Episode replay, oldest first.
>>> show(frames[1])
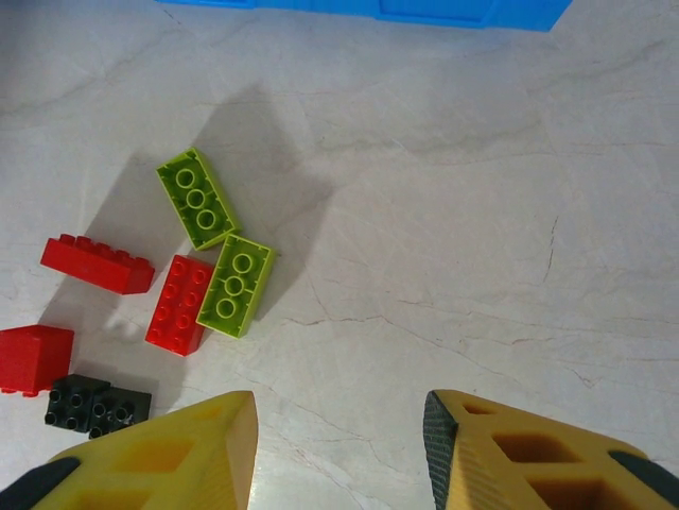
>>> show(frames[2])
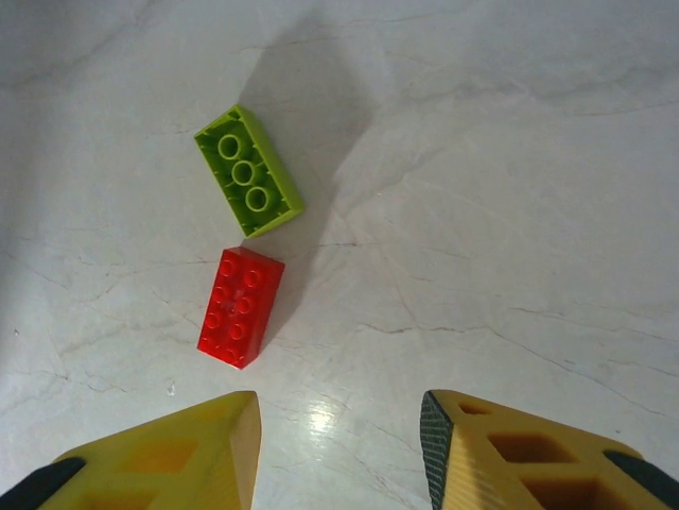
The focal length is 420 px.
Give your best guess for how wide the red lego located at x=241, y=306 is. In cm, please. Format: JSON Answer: {"value_cm": 3.6}
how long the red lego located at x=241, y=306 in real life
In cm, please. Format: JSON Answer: {"value_cm": 6.4}
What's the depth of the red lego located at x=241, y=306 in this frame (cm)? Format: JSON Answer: {"value_cm": 22.8}
